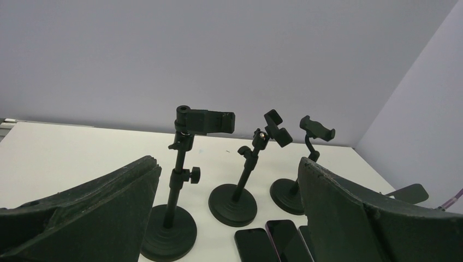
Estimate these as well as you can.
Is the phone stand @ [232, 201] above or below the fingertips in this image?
below
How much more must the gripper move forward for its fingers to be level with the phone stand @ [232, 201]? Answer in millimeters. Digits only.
133
